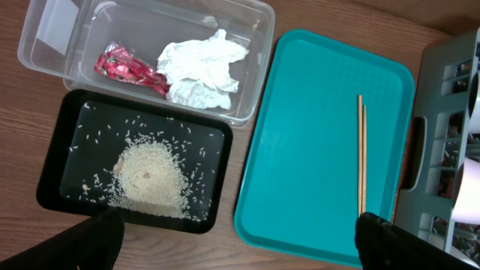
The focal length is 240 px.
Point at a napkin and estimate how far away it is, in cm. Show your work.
Location: (201, 71)
Edge pixels: (160, 55), (229, 74)
Apparent size = sqrt((229 - 160)^2 + (74 - 55)^2) = 72 px
Physical size ≈ 12.1 cm
Distance = focal length * physical size / apparent size = 240 * 12.1 / 72 = 40.3 cm
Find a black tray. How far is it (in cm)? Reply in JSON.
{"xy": [60, 165], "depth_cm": 39.0}
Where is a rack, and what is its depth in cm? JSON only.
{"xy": [442, 97], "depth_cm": 46.1}
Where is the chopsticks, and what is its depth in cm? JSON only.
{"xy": [362, 150], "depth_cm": 48.7}
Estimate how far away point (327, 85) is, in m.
0.48
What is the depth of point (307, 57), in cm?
48.2
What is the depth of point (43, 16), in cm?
32.7
